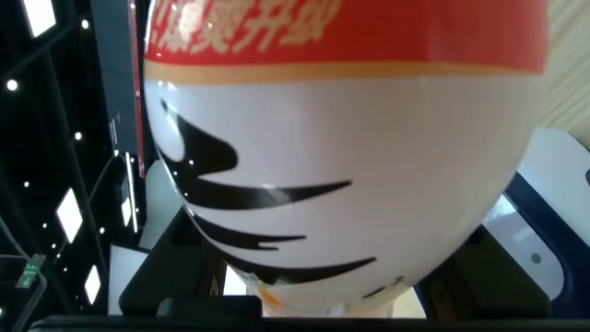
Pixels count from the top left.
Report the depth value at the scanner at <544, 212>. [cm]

11.3 cm

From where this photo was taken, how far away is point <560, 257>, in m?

0.107 m

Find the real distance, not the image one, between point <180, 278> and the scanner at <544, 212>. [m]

0.128 m

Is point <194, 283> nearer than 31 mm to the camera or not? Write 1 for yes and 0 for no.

0

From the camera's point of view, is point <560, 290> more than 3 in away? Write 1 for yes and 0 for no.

1

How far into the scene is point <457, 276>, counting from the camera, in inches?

2.8 in

